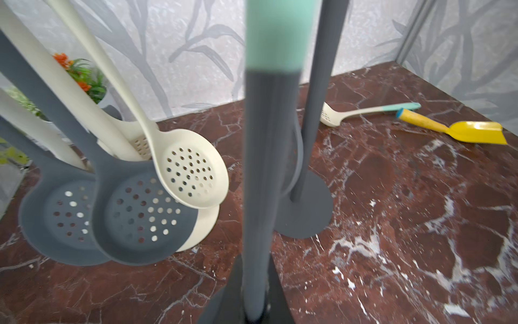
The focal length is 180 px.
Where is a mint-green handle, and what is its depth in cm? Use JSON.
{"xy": [411, 106], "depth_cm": 48.0}
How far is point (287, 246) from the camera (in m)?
0.305
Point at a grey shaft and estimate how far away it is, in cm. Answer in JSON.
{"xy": [333, 10], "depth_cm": 12.9}
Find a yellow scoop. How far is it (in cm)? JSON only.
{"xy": [472, 132], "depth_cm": 40.2}
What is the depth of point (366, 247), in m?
0.298
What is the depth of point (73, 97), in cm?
15.4
